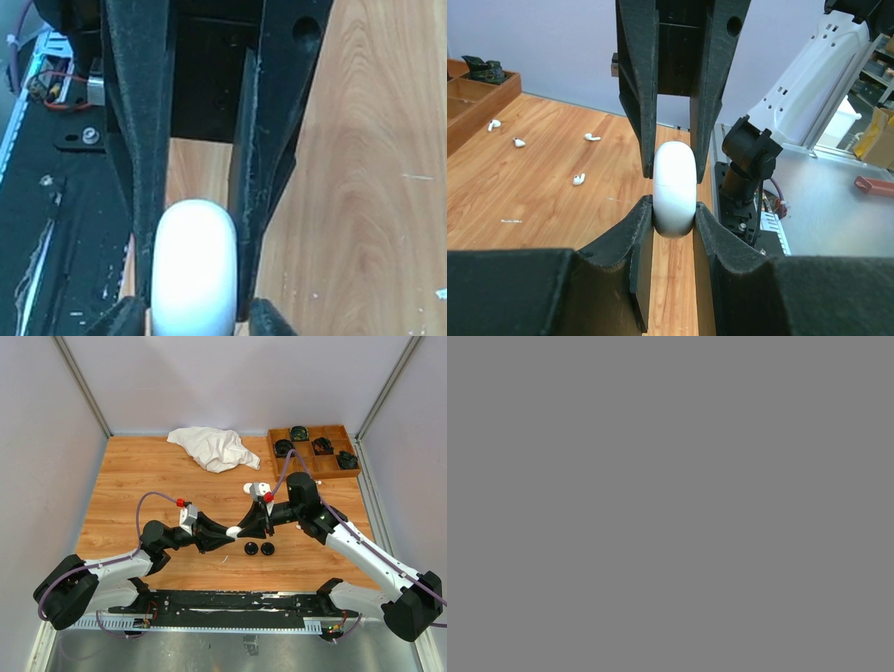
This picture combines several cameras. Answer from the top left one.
Pixel (234, 99) and the case near (197, 274): which is further from the camera?
Pixel (234, 99).

How far into the scene is pixel (418, 90), counting from the camera? I need it in centimeters.
48.0 cm.

Tell me the distance from the viewpoint to pixel (103, 296). I need it in centimeters.
40.7 cm.

Does pixel (289, 17) fall at a range of less than 8 cm from the camera? (yes/no)
No.

Which has more distance from the camera: pixel (52, 22) or pixel (255, 155)?
Pixel (52, 22).

Estimate depth: pixel (394, 172). I need it in centimeters.
43.8 cm.

